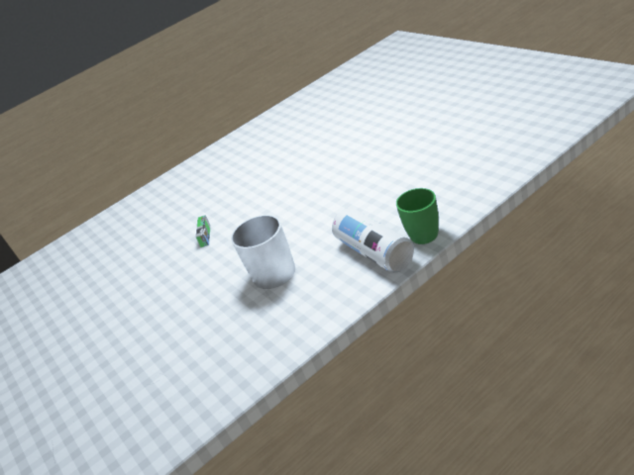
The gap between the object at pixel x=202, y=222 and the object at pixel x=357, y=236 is 23.7 cm.
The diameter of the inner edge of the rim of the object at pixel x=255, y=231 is 7.2 cm.
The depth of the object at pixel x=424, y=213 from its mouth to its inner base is 6.4 cm.
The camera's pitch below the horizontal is 35°.
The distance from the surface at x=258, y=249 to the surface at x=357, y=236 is 14.3 cm.
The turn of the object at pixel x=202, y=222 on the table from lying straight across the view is 85°.
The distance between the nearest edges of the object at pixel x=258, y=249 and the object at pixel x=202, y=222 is 13.1 cm.
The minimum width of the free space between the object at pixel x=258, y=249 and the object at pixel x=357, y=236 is 6.8 cm.
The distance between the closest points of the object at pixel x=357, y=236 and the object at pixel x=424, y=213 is 1.5 cm.
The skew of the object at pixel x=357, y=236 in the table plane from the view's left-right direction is 54°.
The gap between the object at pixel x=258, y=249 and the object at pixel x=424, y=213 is 16.7 cm.
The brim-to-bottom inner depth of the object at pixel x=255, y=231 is 8.1 cm.
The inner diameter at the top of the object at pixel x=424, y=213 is 5.3 cm.
